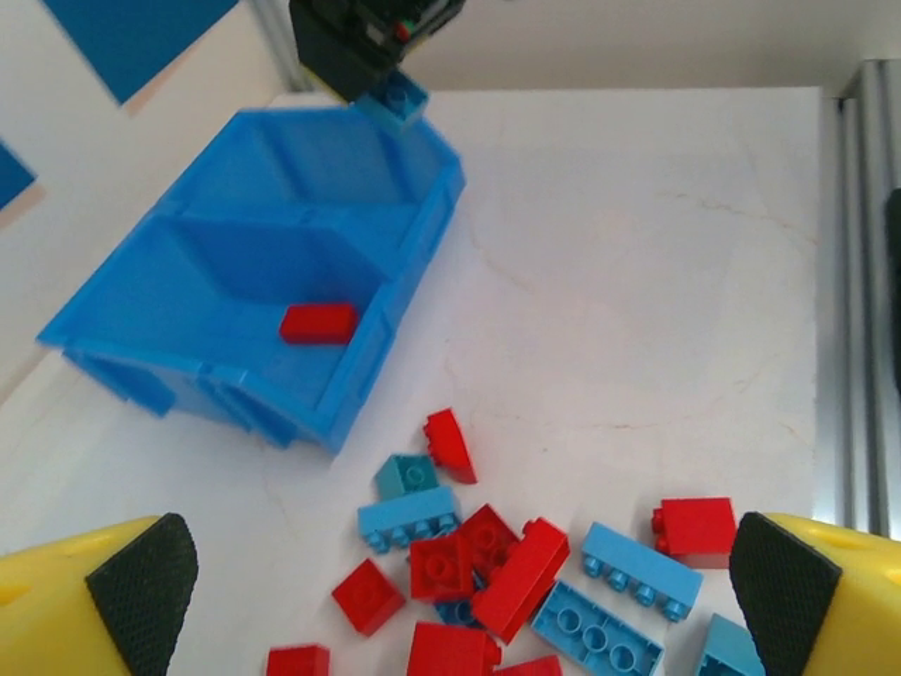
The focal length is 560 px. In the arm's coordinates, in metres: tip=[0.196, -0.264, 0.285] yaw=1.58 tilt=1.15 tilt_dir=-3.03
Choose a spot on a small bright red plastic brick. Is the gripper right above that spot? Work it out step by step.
Small bright red plastic brick: at (448, 451)
Where the gripper would land: below the image
Error right in the image ~ -0.062 m
Error up in the image ~ 0.148 m
Image right, in the arm's axes = (cos(yaw), sin(yaw)) = (cos(1.58), sin(1.58)) = (-0.009, 1.000)
Image up, in the arm's axes = (-sin(yaw), cos(yaw)) = (-1.000, -0.009)
Move = error right * image right + error up * image up = -0.062 * (-0.009, 1.000) + 0.148 * (-1.000, -0.009) = (-0.147, -0.063) m
New position = tip + move = (0.196, -0.264) + (-0.147, -0.063) = (0.049, -0.327) m
Length of the move = sqrt((-0.147)**2 + (-0.063)**2) = 0.160 m
Lined up (within 0.02 m)? 0.160 >= 0.02, so no
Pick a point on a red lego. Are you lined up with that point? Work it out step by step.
Red lego: at (521, 583)
Where the gripper would land: below the image
Error right in the image ~ -0.017 m
Error up in the image ~ 0.052 m
Image right, in the arm's axes = (cos(yaw), sin(yaw)) = (cos(1.58), sin(1.58)) = (-0.009, 1.000)
Image up, in the arm's axes = (-sin(yaw), cos(yaw)) = (-1.000, -0.009)
Move = error right * image right + error up * image up = -0.017 * (-0.009, 1.000) + 0.052 * (-1.000, -0.009) = (-0.052, -0.017) m
New position = tip + move = (0.196, -0.264) + (-0.052, -0.017) = (0.144, -0.281) m
Length of the move = sqrt((-0.052)**2 + (-0.017)**2) = 0.055 m
Lined up (within 0.02 m)? 0.055 >= 0.02, so no
